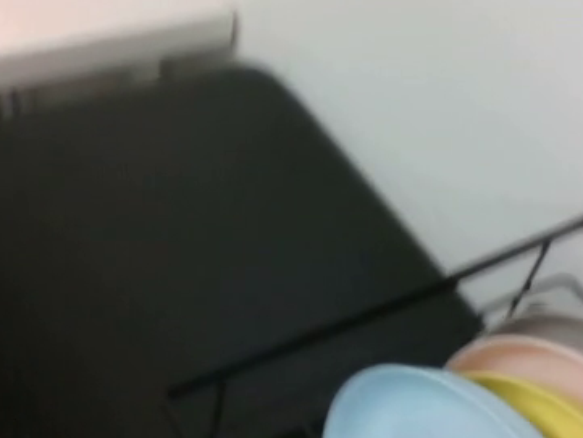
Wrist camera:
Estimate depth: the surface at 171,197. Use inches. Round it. Along the camera's viewing axis, the surface at 171,197 is 28 inches out.
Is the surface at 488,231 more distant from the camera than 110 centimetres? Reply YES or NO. NO.
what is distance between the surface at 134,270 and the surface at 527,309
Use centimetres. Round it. The estimated distance from the surface at 527,309 to the surface at 134,270 is 26 centimetres.
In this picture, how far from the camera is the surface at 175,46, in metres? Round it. Seen from the camera, the surface at 175,46 lies at a depth of 0.86 metres.
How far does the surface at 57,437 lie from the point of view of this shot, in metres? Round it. The surface at 57,437 appears at a camera distance of 0.56 metres.
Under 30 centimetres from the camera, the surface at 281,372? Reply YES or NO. NO.
